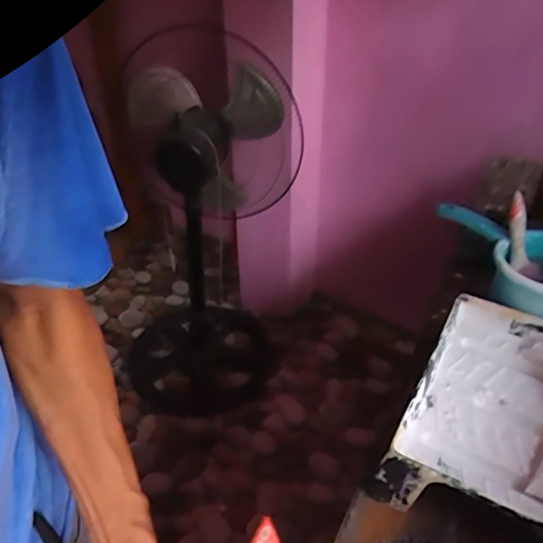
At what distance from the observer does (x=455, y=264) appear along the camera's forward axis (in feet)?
2.872

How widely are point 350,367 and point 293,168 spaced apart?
2.301ft

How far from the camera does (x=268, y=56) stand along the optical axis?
1.204 metres

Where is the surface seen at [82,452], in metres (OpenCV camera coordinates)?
(-0.138, 0.132, 0.376)

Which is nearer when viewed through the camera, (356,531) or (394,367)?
(356,531)

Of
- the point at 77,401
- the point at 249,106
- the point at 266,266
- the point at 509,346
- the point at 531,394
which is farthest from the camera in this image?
the point at 266,266

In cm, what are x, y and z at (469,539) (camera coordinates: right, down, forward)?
(20.0, 27.0, 51.9)

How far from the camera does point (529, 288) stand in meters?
0.691

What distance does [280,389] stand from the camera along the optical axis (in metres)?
1.666

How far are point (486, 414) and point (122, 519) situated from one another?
434 millimetres

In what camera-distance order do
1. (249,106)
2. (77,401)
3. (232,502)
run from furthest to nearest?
(232,502)
(249,106)
(77,401)

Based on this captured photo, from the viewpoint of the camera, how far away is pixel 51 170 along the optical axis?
0.950 feet

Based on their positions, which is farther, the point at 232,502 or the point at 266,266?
the point at 266,266

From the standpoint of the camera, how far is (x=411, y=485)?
522 mm

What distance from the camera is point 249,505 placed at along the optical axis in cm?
133.1

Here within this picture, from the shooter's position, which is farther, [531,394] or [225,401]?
[225,401]

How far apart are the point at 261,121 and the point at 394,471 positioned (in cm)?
88.8

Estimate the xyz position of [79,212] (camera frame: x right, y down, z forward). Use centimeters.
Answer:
(-11.8, -3.6, 31.6)

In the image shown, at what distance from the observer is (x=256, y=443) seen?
1494mm

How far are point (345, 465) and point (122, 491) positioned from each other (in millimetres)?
1157

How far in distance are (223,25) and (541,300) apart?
3.259ft

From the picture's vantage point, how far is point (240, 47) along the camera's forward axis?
1.250 metres

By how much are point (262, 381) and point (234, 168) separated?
0.726 m
